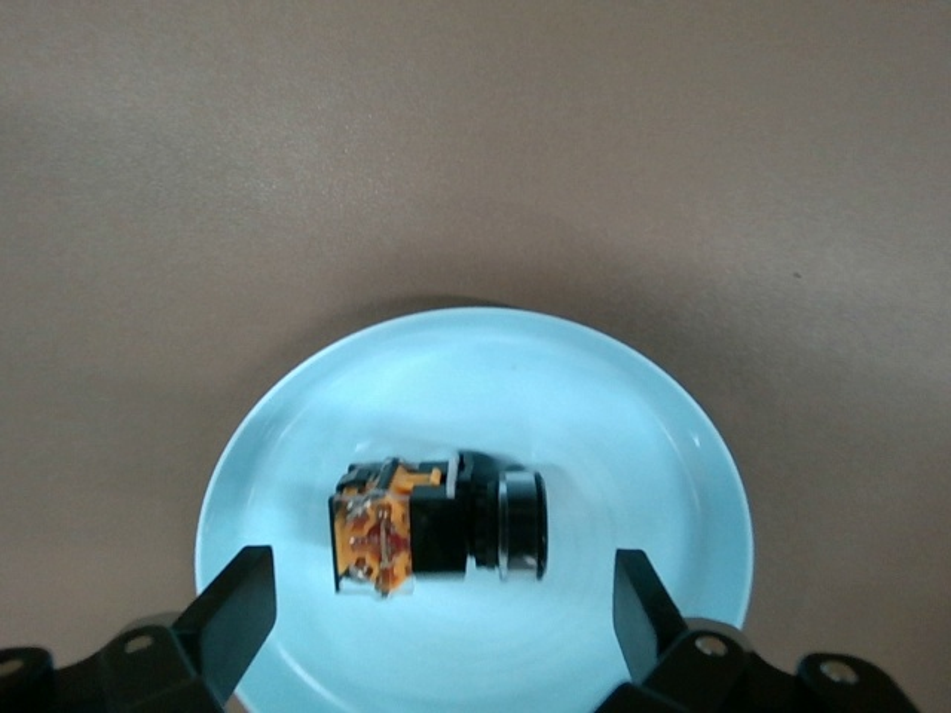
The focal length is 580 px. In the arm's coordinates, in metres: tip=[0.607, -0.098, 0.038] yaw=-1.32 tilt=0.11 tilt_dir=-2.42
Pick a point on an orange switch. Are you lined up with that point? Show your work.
Orange switch: at (439, 520)
Spot straight below the gripper: (444, 556)
Gap right in the picture ≈ -0.002 m
Gap up in the picture ≈ 0.013 m
Picture right, in the arm's axes = (cos(yaw), sin(yaw)) = (cos(-1.32), sin(-1.32)) = (0.248, -0.969)
Picture up, in the arm's axes = (-sin(yaw), cos(yaw)) = (0.969, 0.248)
Move = gap right × picture right + gap up × picture up = -0.002 × (0.248, -0.969) + 0.013 × (0.969, 0.248) = (0.012, 0.005) m
New position = tip + move = (0.607, -0.098) + (0.012, 0.005) = (0.619, -0.093) m
Length of the move = √(0.012² + 0.005²) = 0.013 m
Lined up (within 0.02 m)? 0.013 < 0.02, so yes
